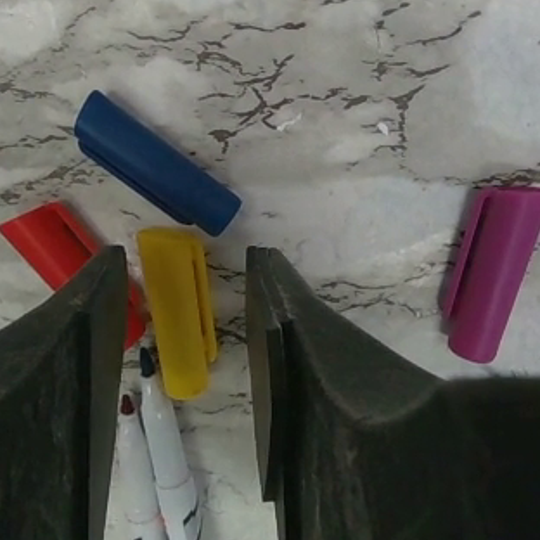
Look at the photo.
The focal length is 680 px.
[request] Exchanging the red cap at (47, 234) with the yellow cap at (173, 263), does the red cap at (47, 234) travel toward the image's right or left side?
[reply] right
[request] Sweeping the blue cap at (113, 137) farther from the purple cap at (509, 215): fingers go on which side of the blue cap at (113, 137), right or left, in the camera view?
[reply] right
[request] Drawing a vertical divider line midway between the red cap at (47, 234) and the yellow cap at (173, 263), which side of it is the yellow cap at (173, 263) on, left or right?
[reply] right
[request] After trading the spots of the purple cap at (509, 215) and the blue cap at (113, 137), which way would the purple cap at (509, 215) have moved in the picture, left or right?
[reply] left
